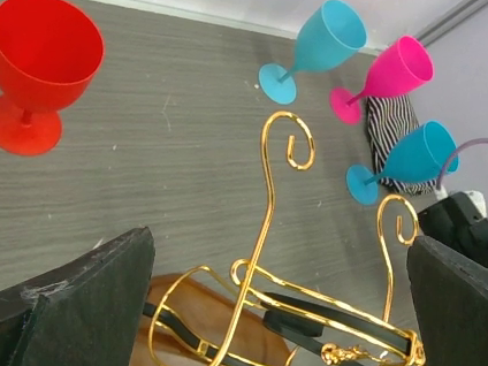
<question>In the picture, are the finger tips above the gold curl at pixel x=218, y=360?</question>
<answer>Yes.</answer>
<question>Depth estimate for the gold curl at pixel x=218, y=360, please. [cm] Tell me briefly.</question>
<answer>Close to 22.9 centimetres.</answer>
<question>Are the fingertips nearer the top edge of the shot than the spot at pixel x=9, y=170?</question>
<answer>No.</answer>
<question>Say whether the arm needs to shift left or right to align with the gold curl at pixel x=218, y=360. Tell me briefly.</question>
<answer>Left!</answer>
